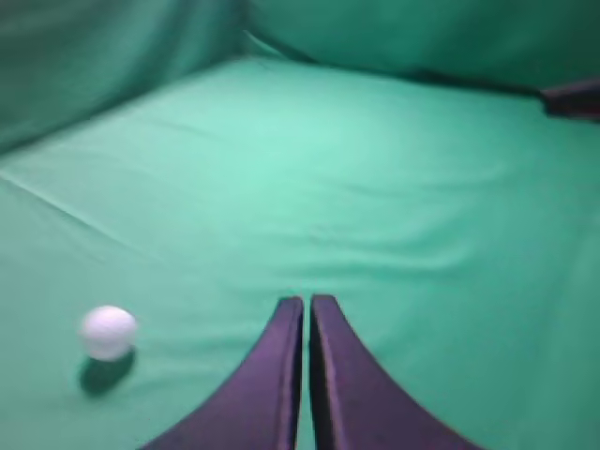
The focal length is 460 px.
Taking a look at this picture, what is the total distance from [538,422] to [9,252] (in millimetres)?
492

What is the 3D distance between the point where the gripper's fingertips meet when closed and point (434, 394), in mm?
258

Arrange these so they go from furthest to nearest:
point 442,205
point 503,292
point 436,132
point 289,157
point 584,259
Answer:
point 436,132, point 289,157, point 442,205, point 584,259, point 503,292

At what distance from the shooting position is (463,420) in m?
0.32

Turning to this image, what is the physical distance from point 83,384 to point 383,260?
275mm

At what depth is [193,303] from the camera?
1.346 feet

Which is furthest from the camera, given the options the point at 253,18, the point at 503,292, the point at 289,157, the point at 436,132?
the point at 253,18

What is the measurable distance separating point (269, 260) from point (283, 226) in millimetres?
53

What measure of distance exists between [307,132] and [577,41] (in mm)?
376

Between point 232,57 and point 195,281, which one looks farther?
point 232,57

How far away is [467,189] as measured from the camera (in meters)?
0.54

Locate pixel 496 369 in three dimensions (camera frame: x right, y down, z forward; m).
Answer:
(0.148, 0.122, 0.352)

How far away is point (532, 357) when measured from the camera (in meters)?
0.36

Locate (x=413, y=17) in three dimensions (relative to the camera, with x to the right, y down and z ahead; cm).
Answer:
(17.3, -29.2, 70.8)

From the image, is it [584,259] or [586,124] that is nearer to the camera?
[584,259]

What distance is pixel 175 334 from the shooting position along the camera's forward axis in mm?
384

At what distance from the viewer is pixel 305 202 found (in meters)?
0.53

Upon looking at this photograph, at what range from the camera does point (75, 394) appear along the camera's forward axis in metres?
0.34

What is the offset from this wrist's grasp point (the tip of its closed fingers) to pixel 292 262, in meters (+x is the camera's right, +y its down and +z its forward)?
(-0.010, 0.020, 0.327)

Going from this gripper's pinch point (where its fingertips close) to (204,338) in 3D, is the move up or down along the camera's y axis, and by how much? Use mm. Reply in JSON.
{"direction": "down", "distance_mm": 75}

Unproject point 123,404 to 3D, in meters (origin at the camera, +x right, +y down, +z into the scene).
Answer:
(-0.128, 0.141, 0.335)

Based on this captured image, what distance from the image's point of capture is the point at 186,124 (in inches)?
27.36

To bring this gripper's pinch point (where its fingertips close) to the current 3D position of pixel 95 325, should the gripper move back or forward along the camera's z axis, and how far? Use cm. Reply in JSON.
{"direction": "forward", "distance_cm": 22.5}

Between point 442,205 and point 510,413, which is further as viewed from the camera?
point 442,205

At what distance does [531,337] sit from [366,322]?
131 mm

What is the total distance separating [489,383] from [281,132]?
433 mm

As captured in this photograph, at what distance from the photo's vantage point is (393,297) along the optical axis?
1.343 ft
